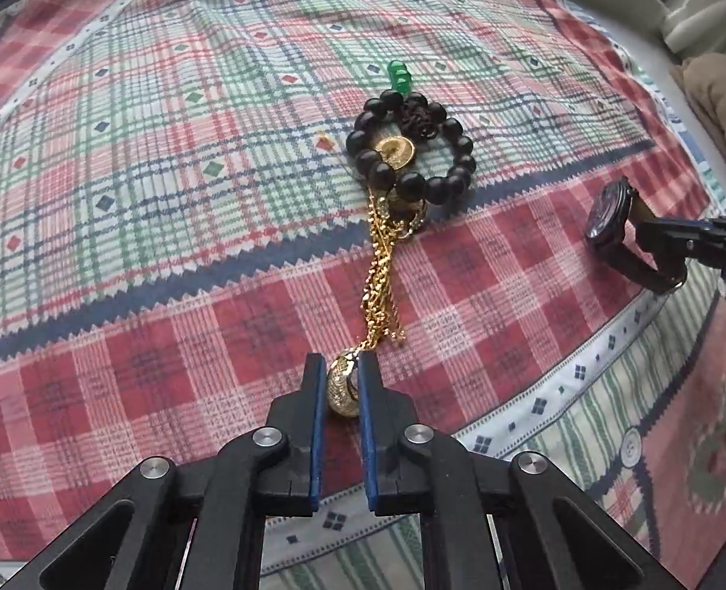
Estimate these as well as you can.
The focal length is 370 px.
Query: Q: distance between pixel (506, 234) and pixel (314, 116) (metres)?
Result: 0.112 m
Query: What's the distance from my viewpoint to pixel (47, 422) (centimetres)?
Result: 9.5 cm
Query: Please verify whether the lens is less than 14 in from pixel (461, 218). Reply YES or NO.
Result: YES
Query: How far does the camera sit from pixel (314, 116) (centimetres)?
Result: 16.6 cm
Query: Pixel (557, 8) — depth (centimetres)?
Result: 30.9 cm
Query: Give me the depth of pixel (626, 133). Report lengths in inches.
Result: 9.7 in
